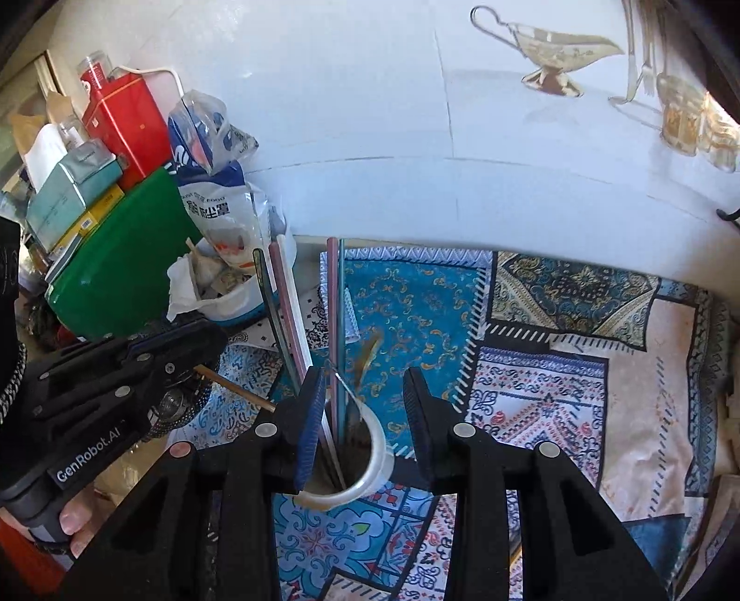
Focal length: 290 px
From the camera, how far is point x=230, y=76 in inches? The z-distance from the camera to point x=230, y=76 is 9.4 inches.
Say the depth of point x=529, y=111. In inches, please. As far as I can tell, point x=529, y=111 is 7.3 inches from the camera.
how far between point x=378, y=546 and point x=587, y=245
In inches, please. Point x=587, y=245 lies at a distance from point x=378, y=546 of about 15.6 inches.
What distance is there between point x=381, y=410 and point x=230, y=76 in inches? The 3D distance between point x=381, y=410 and point x=230, y=76 comes to 17.2 inches.
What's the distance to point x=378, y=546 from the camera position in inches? From where the picture was taken, point x=378, y=546 is about 8.1 inches away.
